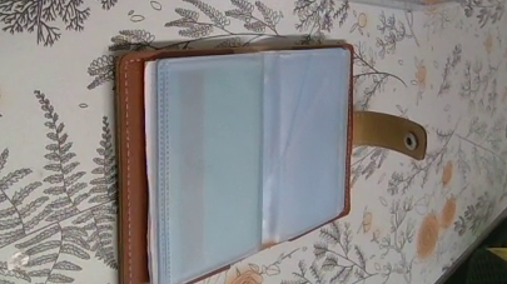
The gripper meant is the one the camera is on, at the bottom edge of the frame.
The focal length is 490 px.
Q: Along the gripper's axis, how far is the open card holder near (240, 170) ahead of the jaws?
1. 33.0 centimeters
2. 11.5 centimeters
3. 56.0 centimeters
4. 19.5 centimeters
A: 2
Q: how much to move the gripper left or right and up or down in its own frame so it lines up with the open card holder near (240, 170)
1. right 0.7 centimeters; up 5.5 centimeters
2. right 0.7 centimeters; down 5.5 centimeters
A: 2
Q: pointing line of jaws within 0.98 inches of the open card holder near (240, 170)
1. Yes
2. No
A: 2
